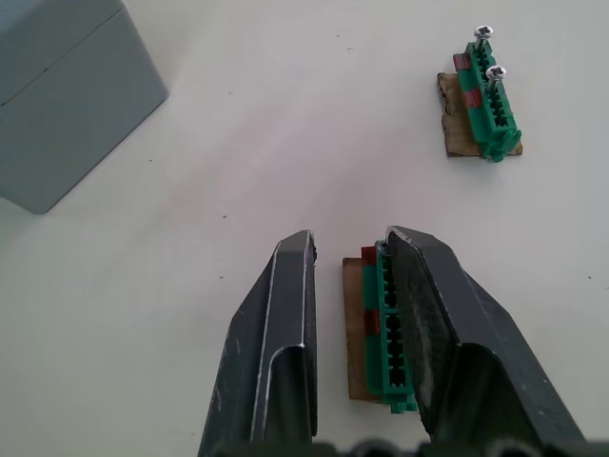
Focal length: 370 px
Which object, the spot at (446, 427) or the spot at (464, 68), has more distance to the camera?
Answer: spot at (464, 68)
If I'm looking through this camera, how far away is the spot at (75, 114), in cm?
Answer: 12.5
Please tell me the depth of the spot at (266, 179) as seen from the camera. (Unit: cm)
Answer: 13.8
Which is farther away in this picture, the spot at (433, 302) or the spot at (493, 93)?
Answer: spot at (493, 93)
What's the 3D distance the spot at (493, 93) to the spot at (75, 114), in cm?
Answer: 14.3
